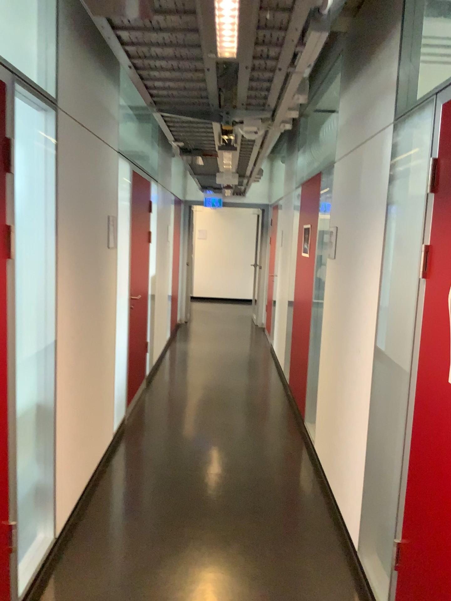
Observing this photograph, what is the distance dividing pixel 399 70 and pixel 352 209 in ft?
2.92

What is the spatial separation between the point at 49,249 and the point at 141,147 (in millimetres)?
1823

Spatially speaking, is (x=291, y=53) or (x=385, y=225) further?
(x=385, y=225)

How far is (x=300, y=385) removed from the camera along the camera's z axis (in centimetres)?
434

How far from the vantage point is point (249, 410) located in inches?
181

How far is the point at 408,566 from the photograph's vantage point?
175 centimetres

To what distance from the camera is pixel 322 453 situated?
3176 mm

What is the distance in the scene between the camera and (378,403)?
2371 millimetres

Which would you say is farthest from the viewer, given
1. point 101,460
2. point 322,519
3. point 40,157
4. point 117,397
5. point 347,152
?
point 117,397

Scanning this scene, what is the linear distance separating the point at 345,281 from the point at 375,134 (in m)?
0.92

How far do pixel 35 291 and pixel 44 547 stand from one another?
1.27 m

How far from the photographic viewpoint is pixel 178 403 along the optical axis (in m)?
4.68

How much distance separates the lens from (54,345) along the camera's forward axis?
2352mm

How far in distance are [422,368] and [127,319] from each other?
2.79 meters

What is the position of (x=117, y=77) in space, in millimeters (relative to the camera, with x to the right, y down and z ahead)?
(-674, -1363, 3145)

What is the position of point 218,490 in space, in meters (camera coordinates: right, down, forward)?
(-0.04, 1.25, 3.16)

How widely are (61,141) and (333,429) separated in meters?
2.24

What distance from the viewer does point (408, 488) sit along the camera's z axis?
5.88 ft

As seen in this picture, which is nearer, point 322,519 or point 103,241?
point 322,519

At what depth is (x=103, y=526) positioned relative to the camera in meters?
2.75

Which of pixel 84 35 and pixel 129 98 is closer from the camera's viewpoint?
pixel 84 35

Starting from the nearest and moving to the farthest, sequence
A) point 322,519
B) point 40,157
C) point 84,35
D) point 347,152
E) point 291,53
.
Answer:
point 291,53 < point 40,157 < point 84,35 < point 322,519 < point 347,152

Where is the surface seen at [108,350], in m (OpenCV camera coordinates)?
(-0.80, 0.38, 3.42)
